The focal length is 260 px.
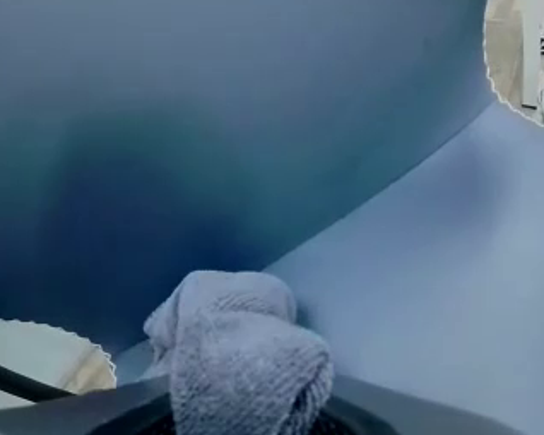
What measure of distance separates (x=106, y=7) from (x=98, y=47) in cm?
1.6

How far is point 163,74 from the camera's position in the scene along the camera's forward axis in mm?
91

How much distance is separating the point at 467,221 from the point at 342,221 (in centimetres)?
7.0

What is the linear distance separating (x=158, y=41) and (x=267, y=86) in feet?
0.157

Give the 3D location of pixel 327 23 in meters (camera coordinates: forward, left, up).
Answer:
(0.097, -0.025, 0.083)

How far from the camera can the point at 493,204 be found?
4.64 inches

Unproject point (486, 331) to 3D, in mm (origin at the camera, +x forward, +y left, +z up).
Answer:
(89, -93, -47)

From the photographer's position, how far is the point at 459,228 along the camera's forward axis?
0.121 metres

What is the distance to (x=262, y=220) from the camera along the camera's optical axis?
0.140 meters

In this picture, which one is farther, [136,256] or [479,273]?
[136,256]

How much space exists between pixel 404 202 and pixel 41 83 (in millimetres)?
188

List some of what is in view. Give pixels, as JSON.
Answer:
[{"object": "grey cloth", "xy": [242, 369]}]

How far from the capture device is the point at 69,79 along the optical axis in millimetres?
80

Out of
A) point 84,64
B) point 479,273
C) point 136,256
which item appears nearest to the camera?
point 84,64

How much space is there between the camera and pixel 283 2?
8.9 centimetres

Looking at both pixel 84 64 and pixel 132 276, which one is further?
pixel 132 276

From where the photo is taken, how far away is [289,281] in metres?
0.148

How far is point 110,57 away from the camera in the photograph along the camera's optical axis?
0.082 metres
